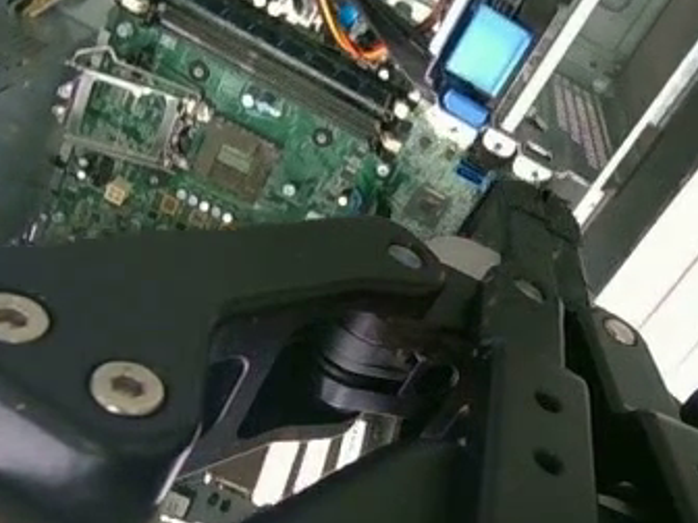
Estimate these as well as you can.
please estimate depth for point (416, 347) From the viewpoint of this photo, point (416, 347) is 0.114 m away.
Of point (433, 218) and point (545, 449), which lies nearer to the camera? Comparing point (433, 218) with point (545, 449), the nearer to the camera is point (545, 449).
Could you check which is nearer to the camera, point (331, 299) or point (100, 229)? Of point (331, 299) and point (100, 229), the camera is closer to point (331, 299).
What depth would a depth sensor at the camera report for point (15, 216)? From the lens, point (15, 216) is about 0.504 m away.
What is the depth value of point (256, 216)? Relative to the camera, point (256, 216) sits at a depth of 0.509 m.
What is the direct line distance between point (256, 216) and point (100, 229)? Taking depth into account, point (256, 216) and point (100, 229) are 0.100 m apart.
